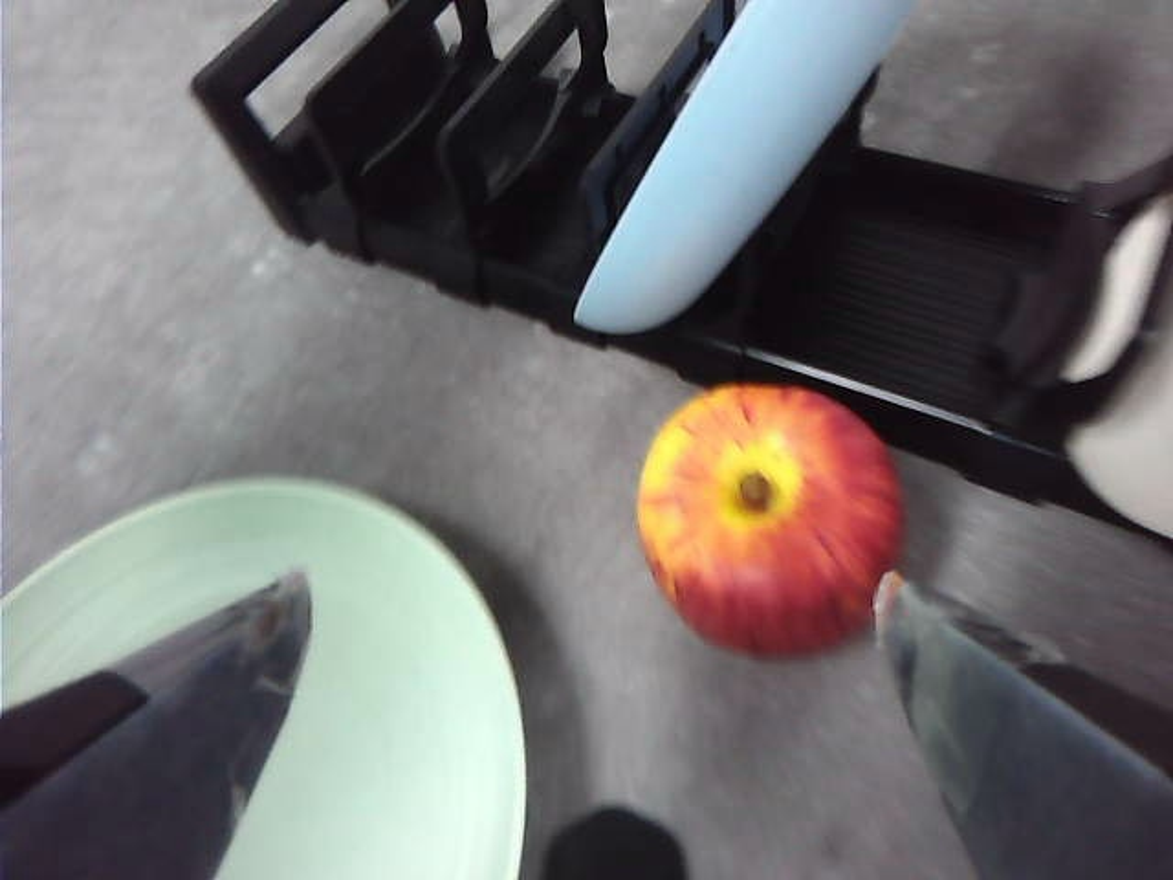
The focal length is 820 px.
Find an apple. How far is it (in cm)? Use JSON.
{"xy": [772, 517], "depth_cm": 19.9}
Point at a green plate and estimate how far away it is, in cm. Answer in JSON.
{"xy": [393, 778], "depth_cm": 24.2}
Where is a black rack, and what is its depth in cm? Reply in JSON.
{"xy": [922, 292], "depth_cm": 29.5}
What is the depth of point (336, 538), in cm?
28.0
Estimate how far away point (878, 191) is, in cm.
31.6
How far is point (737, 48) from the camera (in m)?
0.152
